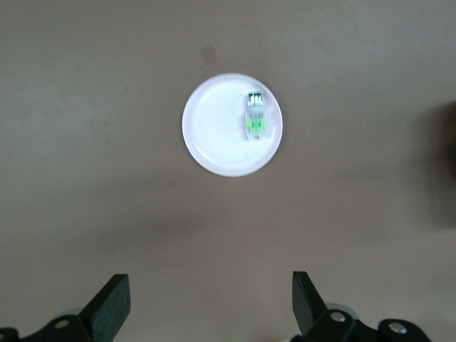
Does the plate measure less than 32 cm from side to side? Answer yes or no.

yes

